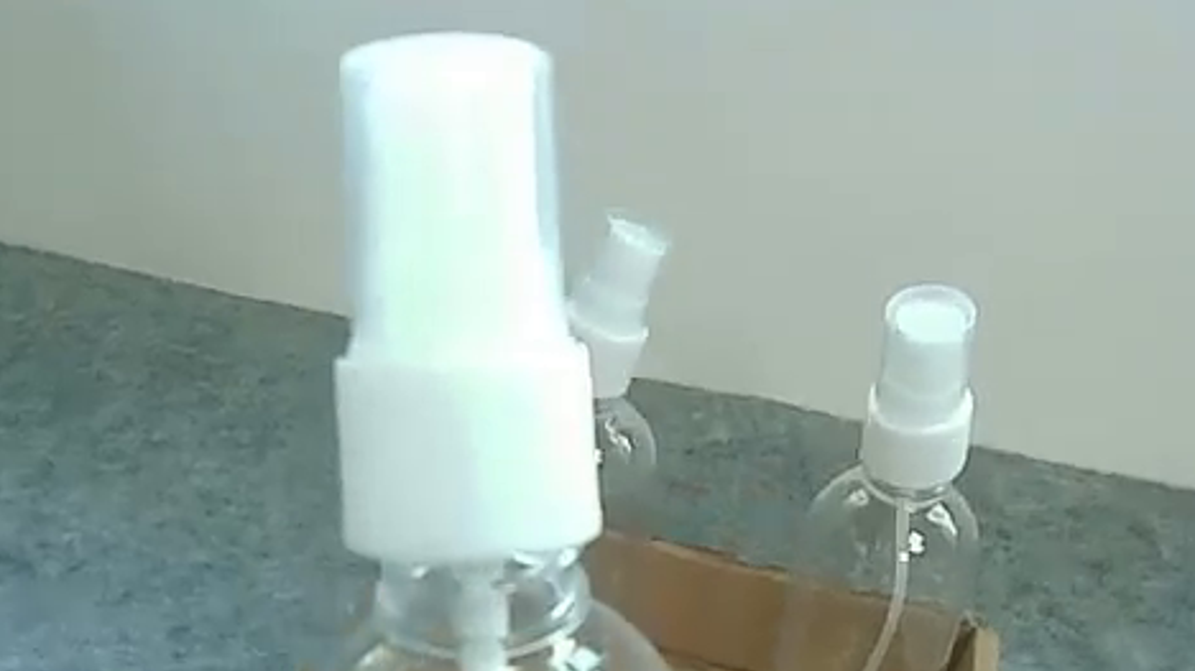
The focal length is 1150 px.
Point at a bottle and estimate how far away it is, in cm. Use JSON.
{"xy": [887, 575], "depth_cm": 26.9}
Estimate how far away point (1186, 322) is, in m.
0.41
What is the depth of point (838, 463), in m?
0.44
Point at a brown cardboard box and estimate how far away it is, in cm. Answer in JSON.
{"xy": [711, 608], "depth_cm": 33.9}
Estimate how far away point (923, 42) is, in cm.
38.8
